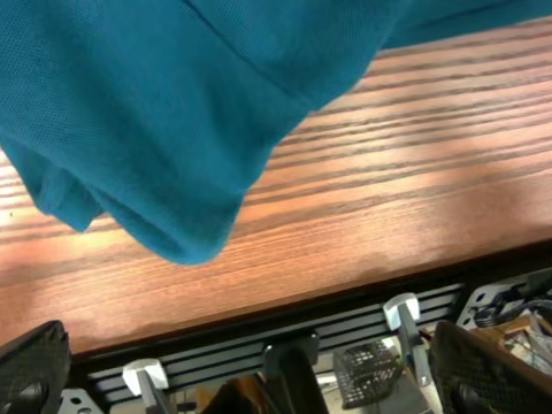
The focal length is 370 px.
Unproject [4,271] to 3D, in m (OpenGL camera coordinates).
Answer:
(-0.154, -0.037, -0.200)

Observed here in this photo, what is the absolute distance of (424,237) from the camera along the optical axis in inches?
11.35

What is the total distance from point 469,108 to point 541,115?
57mm

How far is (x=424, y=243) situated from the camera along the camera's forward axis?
293mm

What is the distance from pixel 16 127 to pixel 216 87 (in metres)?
0.079

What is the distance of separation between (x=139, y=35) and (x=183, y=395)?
0.271 meters

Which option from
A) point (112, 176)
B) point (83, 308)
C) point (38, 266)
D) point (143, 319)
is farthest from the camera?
point (143, 319)

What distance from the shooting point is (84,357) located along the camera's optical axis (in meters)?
0.266

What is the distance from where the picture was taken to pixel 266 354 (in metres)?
0.289

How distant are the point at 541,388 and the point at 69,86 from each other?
15.8 cm

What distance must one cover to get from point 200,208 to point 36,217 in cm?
8.9

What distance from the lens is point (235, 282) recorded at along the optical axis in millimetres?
261

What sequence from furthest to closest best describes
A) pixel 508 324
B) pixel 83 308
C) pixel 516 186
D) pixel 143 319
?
pixel 508 324
pixel 516 186
pixel 143 319
pixel 83 308

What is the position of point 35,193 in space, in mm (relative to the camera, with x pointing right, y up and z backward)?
(-112, 6, -165)

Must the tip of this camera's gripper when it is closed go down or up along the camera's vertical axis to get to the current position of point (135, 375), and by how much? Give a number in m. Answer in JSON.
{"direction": "down", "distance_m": 0.086}

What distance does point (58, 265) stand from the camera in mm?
208

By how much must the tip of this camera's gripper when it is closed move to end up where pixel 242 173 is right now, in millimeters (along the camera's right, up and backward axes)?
(-10, 50, -85)

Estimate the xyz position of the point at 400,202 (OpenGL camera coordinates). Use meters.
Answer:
(0.083, 0.003, -0.255)

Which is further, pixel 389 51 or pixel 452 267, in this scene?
pixel 452 267

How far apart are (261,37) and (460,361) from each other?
0.431 feet

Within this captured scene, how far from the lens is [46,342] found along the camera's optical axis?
81 mm

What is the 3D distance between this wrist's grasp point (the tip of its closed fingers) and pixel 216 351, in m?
0.200

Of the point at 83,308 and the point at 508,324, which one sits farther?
the point at 508,324

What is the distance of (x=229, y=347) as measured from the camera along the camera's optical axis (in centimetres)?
27.9

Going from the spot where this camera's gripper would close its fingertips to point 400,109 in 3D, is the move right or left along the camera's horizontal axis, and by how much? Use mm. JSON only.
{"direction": "right", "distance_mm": 74}

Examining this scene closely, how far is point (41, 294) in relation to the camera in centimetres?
21.9

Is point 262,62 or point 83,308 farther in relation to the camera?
point 83,308
